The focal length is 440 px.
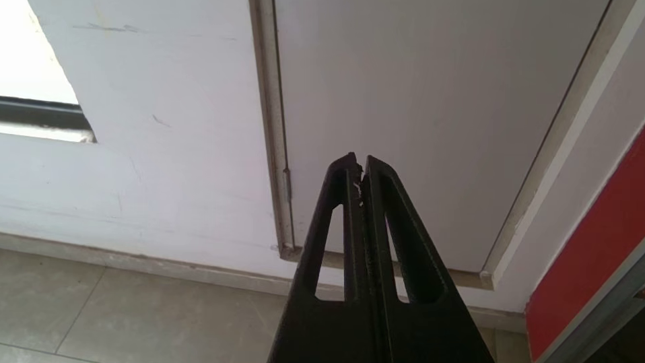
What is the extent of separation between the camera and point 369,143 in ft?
2.968

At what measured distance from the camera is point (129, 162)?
1.034 meters

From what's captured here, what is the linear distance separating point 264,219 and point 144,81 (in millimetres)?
427

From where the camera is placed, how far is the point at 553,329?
3.119 ft

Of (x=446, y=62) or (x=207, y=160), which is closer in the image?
(x=446, y=62)

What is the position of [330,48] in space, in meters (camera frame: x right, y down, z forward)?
(0.015, -0.231, 0.771)

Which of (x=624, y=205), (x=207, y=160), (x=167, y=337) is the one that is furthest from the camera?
(x=167, y=337)

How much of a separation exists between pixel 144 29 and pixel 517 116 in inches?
26.81

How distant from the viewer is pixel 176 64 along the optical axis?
2.682 feet

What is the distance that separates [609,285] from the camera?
759 millimetres

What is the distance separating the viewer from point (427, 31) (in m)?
0.721

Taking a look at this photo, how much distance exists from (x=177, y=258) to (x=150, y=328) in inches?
8.09

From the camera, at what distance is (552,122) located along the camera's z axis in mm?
797

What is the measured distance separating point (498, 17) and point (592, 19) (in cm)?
13.5

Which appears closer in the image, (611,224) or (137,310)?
(611,224)

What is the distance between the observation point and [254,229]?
1.137 metres

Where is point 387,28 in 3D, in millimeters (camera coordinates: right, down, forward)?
(107, -251, 727)

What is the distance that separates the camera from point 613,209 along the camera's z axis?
0.779 meters

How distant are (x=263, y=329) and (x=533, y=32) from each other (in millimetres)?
988

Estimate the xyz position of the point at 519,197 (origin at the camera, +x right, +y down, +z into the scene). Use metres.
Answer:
(0.418, 0.034, 0.935)

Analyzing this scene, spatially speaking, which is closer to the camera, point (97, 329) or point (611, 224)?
point (611, 224)

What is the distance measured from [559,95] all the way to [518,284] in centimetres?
53.2

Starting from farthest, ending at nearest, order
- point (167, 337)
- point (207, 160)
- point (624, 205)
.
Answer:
point (167, 337) → point (207, 160) → point (624, 205)
